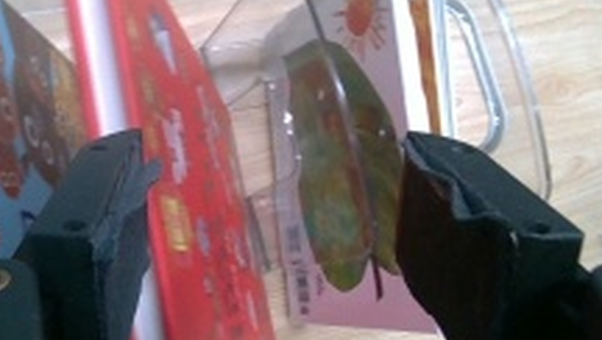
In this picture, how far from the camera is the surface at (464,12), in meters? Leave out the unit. 0.296
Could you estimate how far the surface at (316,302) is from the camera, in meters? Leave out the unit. 0.331
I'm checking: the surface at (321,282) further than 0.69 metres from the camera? no
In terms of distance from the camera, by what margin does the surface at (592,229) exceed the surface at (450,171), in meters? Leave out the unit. 0.404
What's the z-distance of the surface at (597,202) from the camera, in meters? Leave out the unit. 0.509
